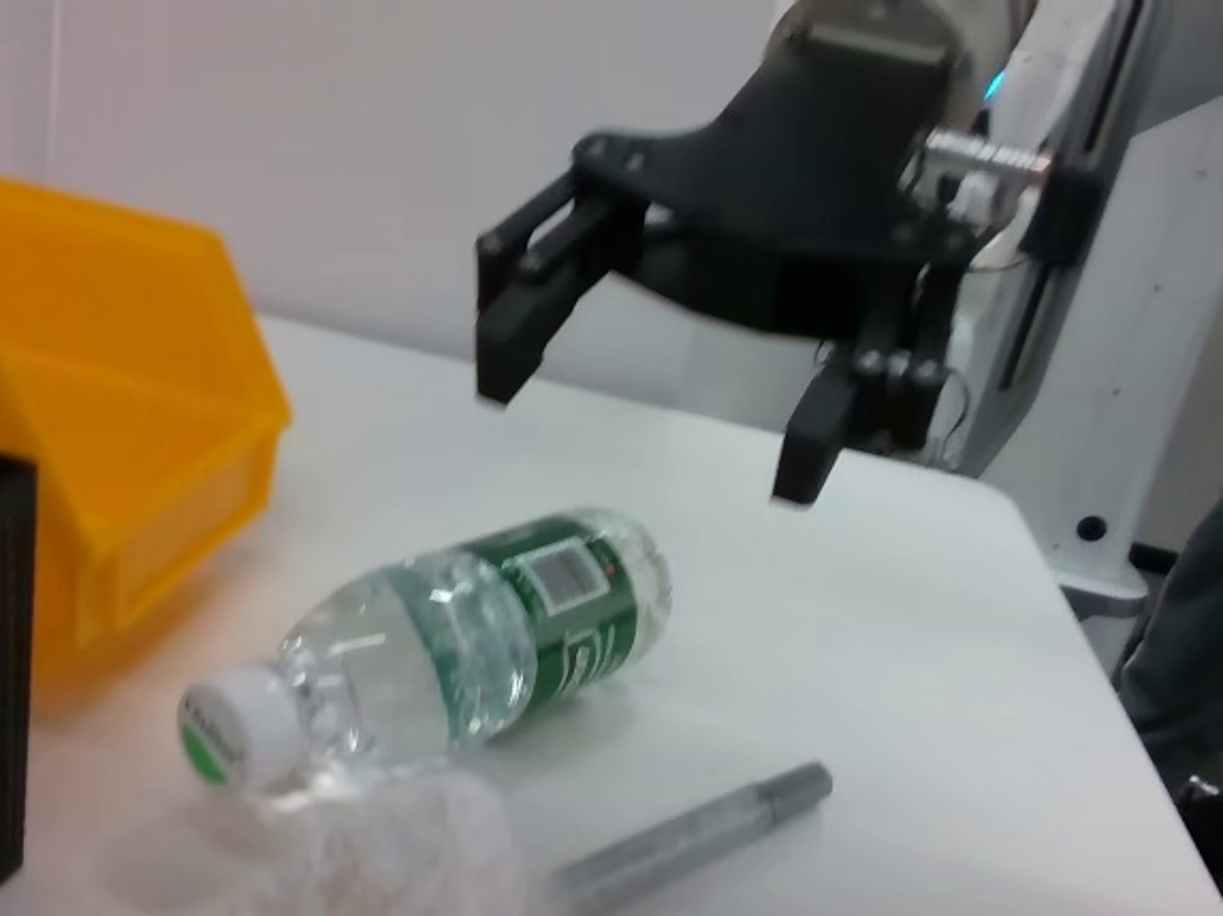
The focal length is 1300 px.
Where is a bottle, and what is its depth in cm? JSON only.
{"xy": [447, 645], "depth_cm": 36.2}
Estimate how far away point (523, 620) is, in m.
0.38
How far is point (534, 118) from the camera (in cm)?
74.7
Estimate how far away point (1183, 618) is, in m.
1.61
